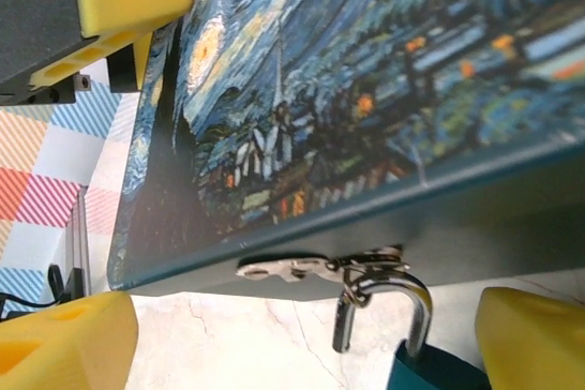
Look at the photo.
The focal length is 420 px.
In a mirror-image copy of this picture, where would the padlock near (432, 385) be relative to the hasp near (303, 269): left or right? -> left
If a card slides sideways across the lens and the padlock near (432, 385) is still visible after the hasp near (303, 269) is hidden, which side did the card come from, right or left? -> left
